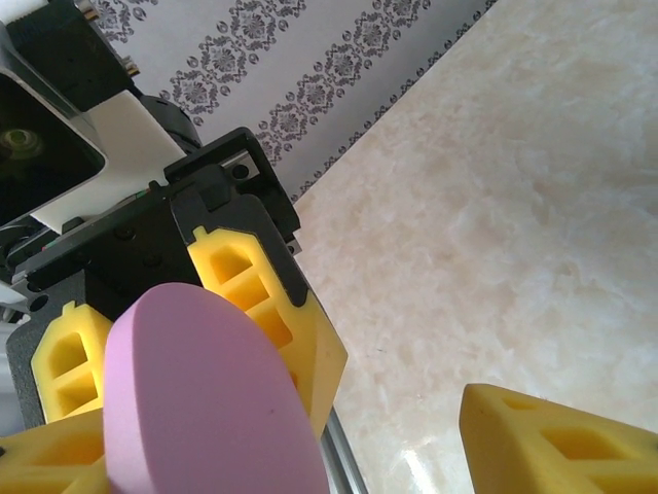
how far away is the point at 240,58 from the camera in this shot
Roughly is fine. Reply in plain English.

56 centimeters.

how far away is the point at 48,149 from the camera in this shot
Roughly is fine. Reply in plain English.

10 centimeters.

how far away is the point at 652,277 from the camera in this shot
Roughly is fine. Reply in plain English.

31 centimeters.

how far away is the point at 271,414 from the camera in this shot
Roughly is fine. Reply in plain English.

8 centimeters.

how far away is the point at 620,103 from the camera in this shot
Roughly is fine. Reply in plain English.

38 centimeters.

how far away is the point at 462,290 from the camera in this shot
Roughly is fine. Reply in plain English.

40 centimeters.

